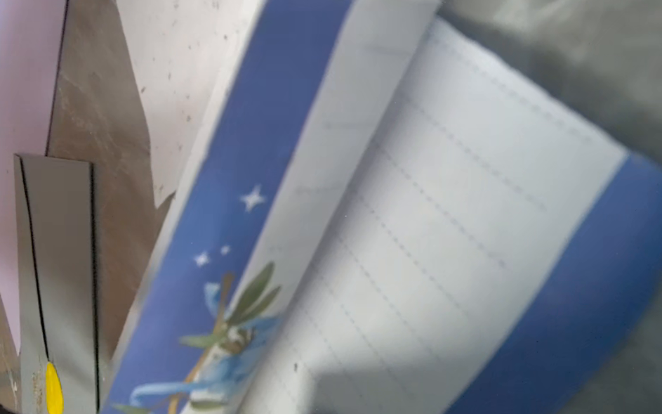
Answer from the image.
The spot at (421, 404) sits 3 inches from the camera.
Looking at the spot at (331, 206) and the spot at (5, 88), the one further back is the spot at (5, 88).
The spot at (249, 316) sits 3 inches from the camera.
The spot at (184, 20) and the spot at (249, 316) sit about 3 inches from each other.
Between the spot at (184, 20) and the spot at (603, 317), the nearer to the camera turns out to be the spot at (603, 317).
